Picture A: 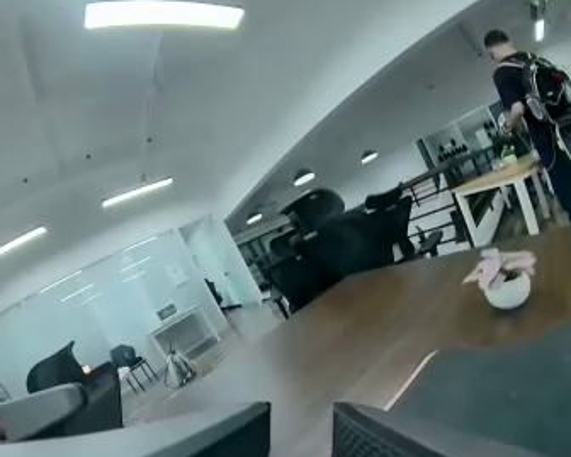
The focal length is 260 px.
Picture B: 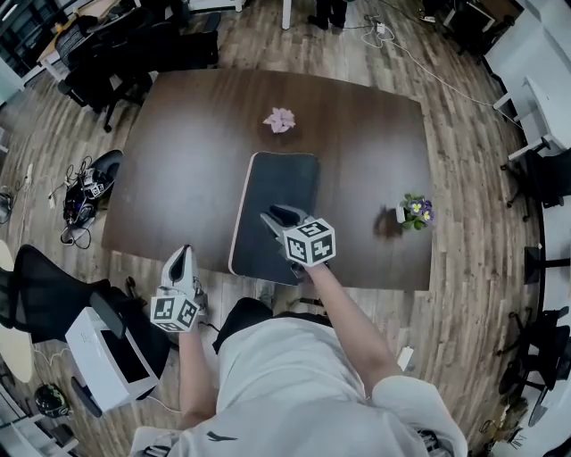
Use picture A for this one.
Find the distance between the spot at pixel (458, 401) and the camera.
about 17.6 cm
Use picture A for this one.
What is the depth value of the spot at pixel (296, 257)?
about 142.0 cm
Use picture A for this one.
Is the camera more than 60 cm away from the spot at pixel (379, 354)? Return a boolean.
false
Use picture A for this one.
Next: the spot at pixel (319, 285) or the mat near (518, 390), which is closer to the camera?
the mat near (518, 390)
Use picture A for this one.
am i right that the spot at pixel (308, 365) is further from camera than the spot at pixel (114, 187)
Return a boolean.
false
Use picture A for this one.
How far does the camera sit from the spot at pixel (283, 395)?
about 35.6 cm
